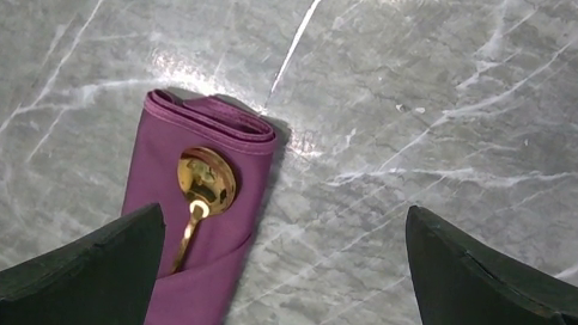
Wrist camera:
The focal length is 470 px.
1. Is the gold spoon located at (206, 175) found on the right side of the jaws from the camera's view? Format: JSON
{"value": false}
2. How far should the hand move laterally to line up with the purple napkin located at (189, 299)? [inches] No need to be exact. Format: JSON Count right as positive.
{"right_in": -3}
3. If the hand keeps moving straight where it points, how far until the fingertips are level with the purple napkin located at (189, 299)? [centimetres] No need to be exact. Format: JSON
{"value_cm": 4}
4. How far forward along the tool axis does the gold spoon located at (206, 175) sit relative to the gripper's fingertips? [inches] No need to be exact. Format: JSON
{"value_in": 3}
